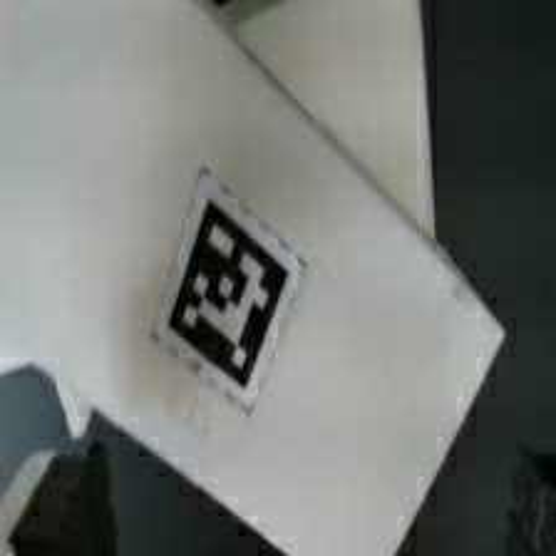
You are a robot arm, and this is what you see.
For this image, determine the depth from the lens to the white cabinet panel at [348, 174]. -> 83 millimetres.
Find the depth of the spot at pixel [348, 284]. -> 88 millimetres.
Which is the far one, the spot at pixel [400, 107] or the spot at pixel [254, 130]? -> The spot at pixel [400, 107].
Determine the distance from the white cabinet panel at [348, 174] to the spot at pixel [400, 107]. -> 40 millimetres.
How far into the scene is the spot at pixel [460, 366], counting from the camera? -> 94 millimetres.
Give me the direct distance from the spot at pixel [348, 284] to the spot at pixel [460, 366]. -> 31 millimetres.
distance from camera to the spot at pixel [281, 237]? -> 84 millimetres.
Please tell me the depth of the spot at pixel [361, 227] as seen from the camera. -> 85 millimetres.
